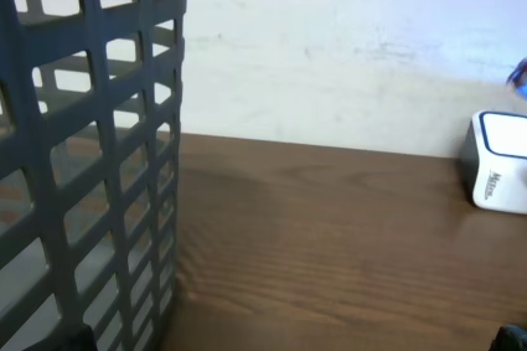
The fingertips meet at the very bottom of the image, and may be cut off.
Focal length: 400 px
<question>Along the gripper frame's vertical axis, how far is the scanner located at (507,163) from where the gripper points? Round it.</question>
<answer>8 centimeters down</answer>
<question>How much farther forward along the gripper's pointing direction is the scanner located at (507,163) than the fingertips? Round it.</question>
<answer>approx. 36 centimeters</answer>
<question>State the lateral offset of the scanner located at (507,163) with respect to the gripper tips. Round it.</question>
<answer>25 centimeters right</answer>
